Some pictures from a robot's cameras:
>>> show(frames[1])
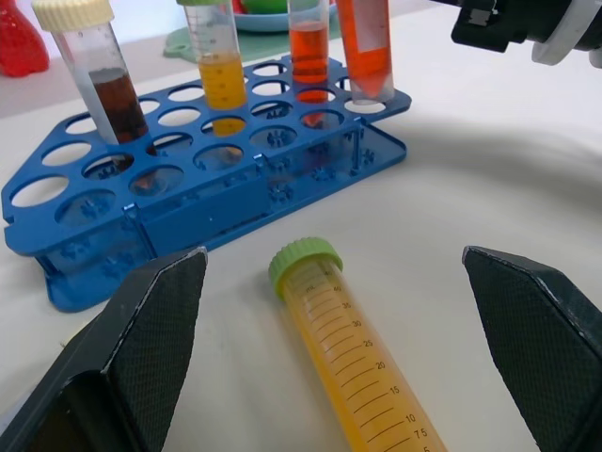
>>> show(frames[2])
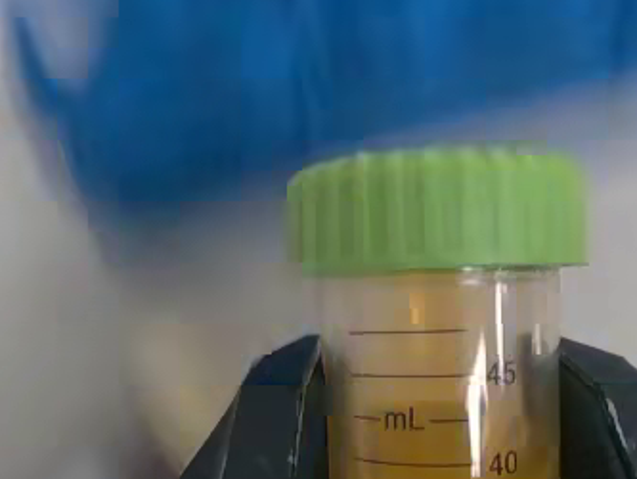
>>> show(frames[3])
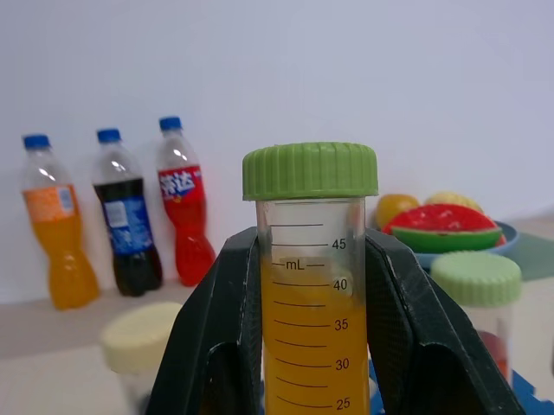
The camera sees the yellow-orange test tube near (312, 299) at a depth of 86 mm.
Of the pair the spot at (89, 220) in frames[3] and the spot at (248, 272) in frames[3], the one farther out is the spot at (89, 220) in frames[3].
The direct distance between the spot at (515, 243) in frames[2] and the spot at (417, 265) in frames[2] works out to 10 mm.
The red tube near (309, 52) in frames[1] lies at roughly 267 mm from the camera.
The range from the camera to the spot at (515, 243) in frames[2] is 75 mm.
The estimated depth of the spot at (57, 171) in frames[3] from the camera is 486 mm.
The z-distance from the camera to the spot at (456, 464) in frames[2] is 75 mm.
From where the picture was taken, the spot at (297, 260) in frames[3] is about 87 mm away.
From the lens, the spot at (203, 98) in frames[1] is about 268 mm away.
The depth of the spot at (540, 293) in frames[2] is 80 mm.
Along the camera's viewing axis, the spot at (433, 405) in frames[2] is 76 mm out.
